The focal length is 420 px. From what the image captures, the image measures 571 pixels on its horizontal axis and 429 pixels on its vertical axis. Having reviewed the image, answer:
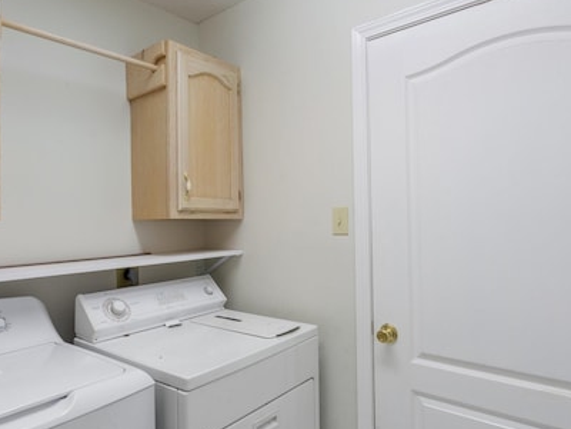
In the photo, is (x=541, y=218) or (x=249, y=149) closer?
(x=541, y=218)

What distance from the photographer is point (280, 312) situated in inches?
77.5

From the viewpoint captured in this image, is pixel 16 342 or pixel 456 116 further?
pixel 456 116

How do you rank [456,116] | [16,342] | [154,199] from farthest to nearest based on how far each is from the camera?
[154,199] > [456,116] > [16,342]

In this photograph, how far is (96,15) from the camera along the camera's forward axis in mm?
1779

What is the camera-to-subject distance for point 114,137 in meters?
1.84

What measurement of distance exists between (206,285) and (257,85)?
3.30 ft

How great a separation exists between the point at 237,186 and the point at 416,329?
1.01 meters

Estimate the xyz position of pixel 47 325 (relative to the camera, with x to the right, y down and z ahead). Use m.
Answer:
(-0.85, 0.40, 1.40)

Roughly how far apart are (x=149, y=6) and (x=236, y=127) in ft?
2.46

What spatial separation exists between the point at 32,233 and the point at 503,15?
5.98ft

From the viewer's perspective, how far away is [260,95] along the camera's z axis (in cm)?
203

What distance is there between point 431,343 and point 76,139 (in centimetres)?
162

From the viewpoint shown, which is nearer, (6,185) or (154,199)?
(6,185)

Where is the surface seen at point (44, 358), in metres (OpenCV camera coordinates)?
(-0.76, 0.46, 1.24)

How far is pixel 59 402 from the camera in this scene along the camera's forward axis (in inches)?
37.8

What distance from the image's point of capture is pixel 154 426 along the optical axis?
116cm

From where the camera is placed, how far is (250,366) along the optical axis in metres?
1.38

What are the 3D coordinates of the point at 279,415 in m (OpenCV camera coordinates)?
(-0.03, 0.72, 1.51)

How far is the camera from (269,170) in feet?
6.57

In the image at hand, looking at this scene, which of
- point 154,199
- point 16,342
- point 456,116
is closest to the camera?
point 16,342

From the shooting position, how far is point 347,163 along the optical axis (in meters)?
1.76

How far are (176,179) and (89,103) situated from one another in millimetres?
517
